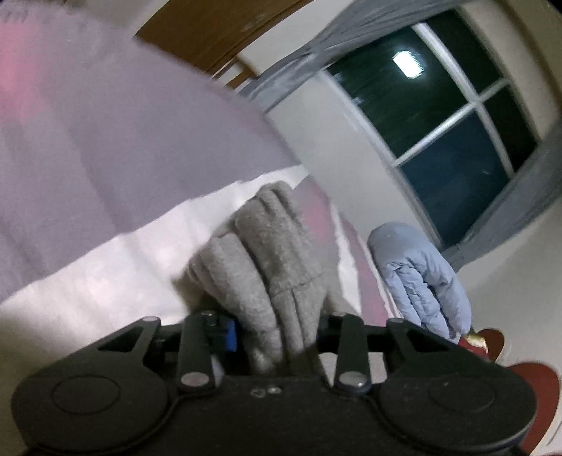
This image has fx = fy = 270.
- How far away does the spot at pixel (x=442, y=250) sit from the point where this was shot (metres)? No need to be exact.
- 1.81 m from the camera.
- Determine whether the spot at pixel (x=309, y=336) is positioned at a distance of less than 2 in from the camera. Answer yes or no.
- No
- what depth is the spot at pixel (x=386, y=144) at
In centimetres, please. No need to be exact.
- Close to 166 cm.
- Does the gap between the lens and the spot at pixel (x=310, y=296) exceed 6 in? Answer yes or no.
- No
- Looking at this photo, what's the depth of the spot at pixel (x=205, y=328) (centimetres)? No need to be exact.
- Roughly 9 cm from the viewpoint.
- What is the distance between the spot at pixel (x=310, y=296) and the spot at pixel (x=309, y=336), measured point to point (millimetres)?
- They're about 20 mm apart.
